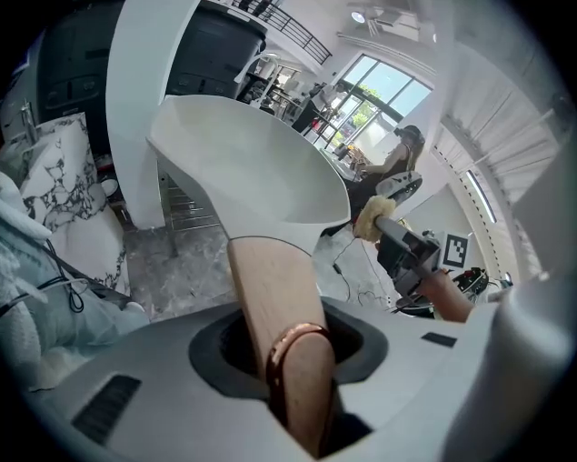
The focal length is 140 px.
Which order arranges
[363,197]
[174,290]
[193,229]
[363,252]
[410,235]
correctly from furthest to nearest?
1. [363,252]
2. [363,197]
3. [193,229]
4. [174,290]
5. [410,235]

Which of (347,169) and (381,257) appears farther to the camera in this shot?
(347,169)

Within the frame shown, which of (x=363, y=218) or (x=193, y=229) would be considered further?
(x=193, y=229)

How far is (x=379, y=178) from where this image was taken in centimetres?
118.3

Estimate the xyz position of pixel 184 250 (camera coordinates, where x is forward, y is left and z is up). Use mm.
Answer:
(833, 740, -140)

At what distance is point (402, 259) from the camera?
207 millimetres

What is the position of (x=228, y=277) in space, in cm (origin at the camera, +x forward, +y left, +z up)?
(92.8, 43.7, -34.3)

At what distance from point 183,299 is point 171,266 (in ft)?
0.75

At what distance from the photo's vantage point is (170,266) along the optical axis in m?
0.73

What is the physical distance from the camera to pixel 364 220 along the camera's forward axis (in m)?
0.25

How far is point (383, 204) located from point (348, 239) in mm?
2178

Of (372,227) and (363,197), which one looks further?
(363,197)

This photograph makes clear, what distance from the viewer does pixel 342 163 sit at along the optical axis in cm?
141.1

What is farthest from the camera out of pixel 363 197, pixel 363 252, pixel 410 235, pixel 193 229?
pixel 363 252

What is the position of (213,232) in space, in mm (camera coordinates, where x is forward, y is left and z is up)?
(1040, 607, -12)

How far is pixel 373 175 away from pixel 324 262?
1.11 m

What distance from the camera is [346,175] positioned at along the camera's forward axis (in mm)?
1184

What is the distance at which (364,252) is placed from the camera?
2.34 metres

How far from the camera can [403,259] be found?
0.673 feet

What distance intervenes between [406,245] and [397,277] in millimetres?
66

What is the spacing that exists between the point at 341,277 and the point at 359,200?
964mm

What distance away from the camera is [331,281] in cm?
149.8

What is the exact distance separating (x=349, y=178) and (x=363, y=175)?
0.25m
